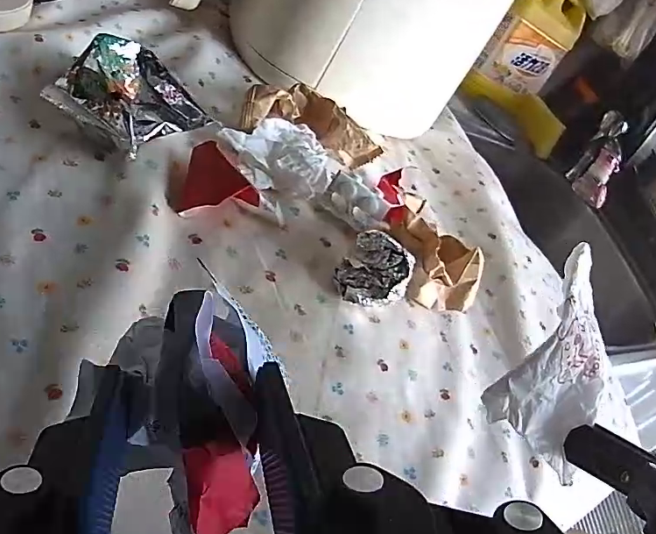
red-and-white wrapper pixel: (215, 455)
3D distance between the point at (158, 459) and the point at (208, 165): 8.3 inches
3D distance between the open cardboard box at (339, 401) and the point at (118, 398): Not in frame
